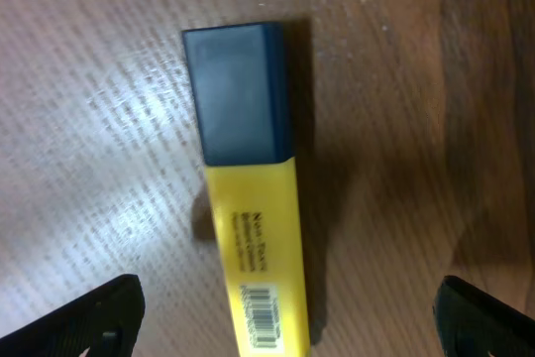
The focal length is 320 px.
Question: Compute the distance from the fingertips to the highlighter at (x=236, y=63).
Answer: 2.5 inches

